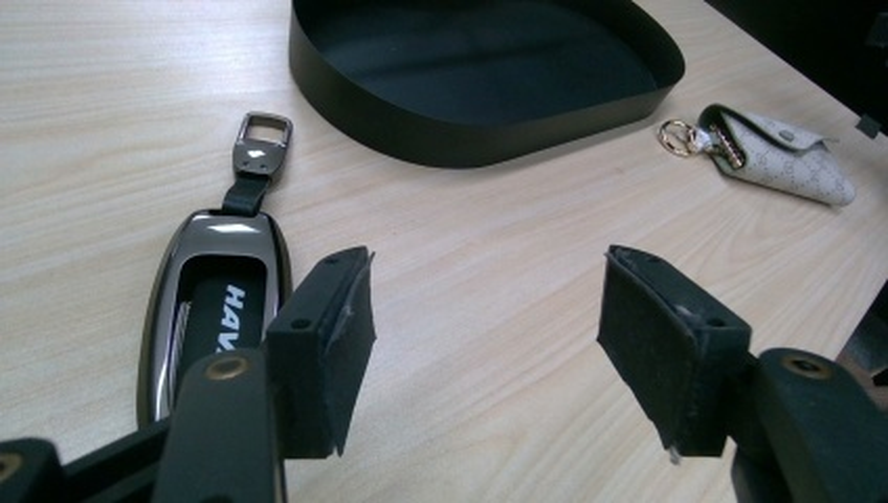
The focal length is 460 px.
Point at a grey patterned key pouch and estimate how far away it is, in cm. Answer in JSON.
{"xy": [763, 151], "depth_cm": 30.6}
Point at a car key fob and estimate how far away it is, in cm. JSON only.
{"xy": [223, 283], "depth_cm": 14.9}
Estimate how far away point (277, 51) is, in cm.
24.3
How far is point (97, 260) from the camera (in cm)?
15.3
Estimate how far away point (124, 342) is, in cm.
14.2
